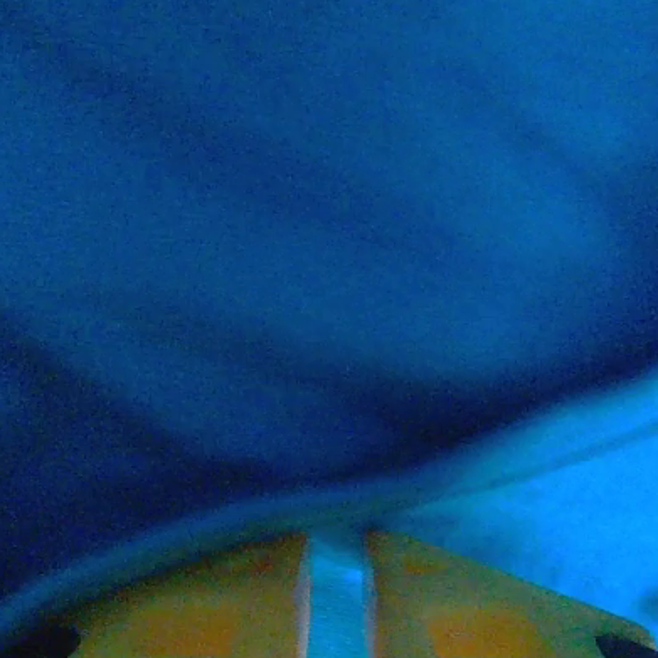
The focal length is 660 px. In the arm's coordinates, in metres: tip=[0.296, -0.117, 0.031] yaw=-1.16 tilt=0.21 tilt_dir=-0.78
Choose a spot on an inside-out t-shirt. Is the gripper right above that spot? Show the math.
Inside-out t-shirt: at (211, 226)
Going straight down, the gripper lands at: (330, 548)
Offset right in the image ≈ -0.015 m
Offset up in the image ≈ 0.047 m
Image right, in the arm's axes = (cos(yaw), sin(yaw)) = (cos(-1.16), sin(-1.16)) = (0.399, -0.917)
Image up, in the arm's axes = (-sin(yaw), cos(yaw)) = (0.917, 0.399)
Move = offset right × image right + offset up × image up = -0.015 × (0.399, -0.917) + 0.047 × (0.917, 0.399) = (0.037, 0.033) m
Goal = tip + move = (0.296, -0.117) + (0.037, 0.033) = (0.333, -0.084) m
Length of the move = √(0.037² + 0.033²) = 0.050 m
Lined up (within 0.02 m)? 0.050 ≥ 0.02, so no
